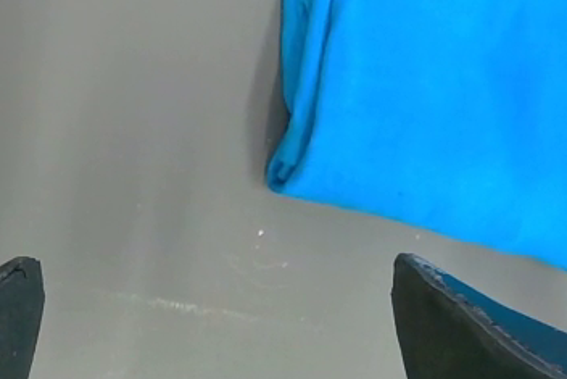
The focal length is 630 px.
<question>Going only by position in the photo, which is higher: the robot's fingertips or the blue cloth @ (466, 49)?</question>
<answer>The blue cloth @ (466, 49) is higher in the photo.</answer>
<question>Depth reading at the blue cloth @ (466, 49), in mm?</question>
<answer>Measured from the camera, the blue cloth is 335 mm away.</answer>
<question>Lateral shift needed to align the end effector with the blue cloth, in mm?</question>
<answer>Compared with the fingertips, the blue cloth sits off to the side by 134 mm to the right.</answer>
